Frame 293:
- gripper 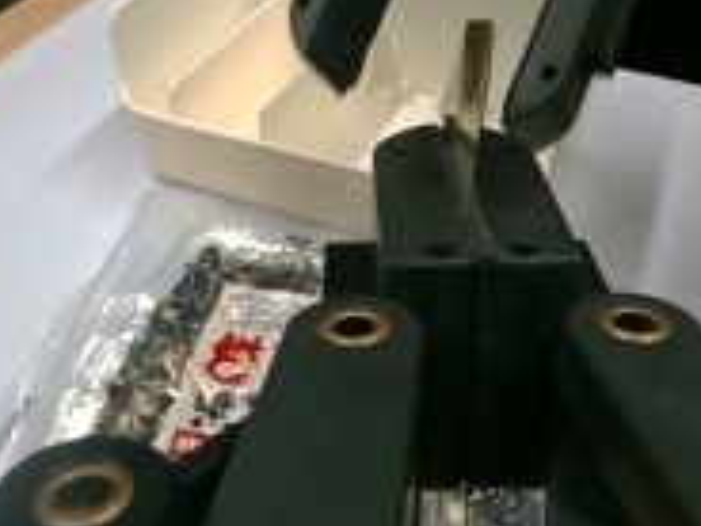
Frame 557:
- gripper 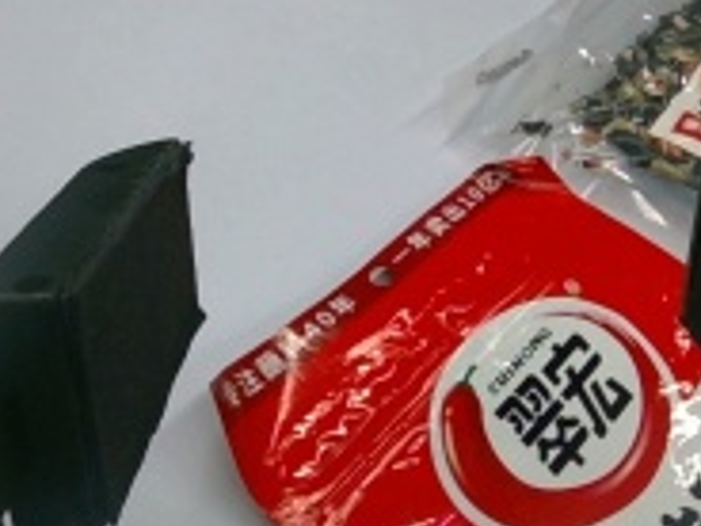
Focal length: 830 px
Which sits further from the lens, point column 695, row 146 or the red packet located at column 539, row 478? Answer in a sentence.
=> It would be point column 695, row 146.
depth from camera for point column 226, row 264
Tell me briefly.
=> Somewhere near 0.267 metres.
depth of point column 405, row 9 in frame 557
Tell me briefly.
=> Roughly 0.363 metres from the viewpoint.
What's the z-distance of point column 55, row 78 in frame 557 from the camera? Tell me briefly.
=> Roughly 0.321 metres.
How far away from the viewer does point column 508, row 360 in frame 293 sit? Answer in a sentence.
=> It's 0.085 metres away.
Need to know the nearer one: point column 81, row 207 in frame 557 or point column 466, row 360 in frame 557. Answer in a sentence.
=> Point column 81, row 207 in frame 557 is closest.
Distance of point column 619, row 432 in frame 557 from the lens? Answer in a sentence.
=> It's roughly 0.232 metres from the lens.
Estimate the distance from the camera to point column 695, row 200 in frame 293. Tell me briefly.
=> Maybe 0.442 metres.
